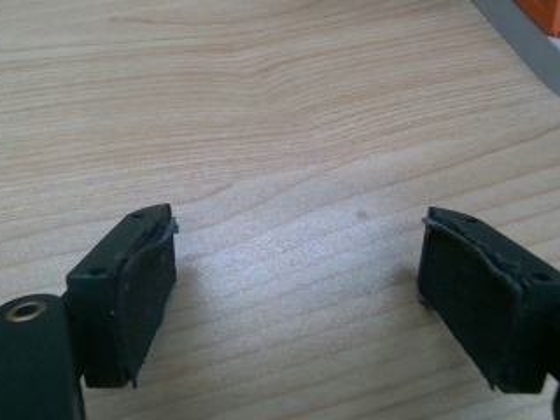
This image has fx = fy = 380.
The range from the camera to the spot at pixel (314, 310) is 141 millimeters.
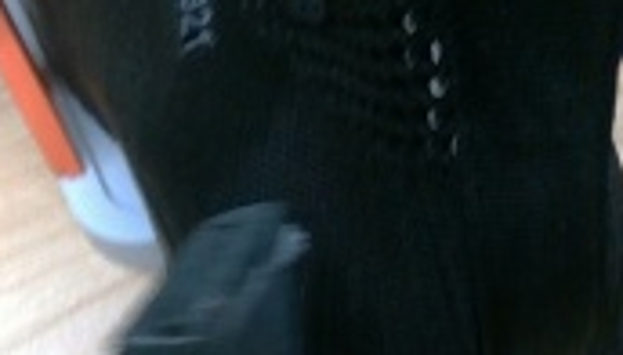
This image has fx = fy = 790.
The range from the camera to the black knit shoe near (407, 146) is 128 millimeters.
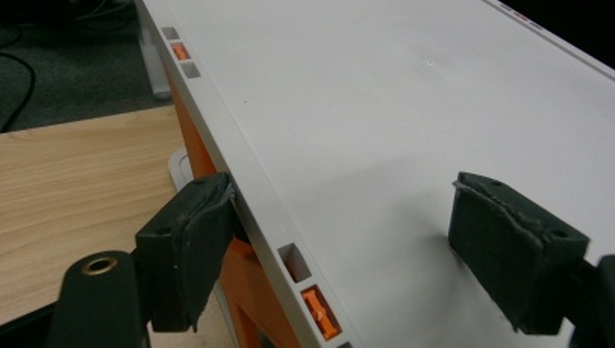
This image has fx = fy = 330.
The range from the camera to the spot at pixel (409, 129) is 162 millimeters.
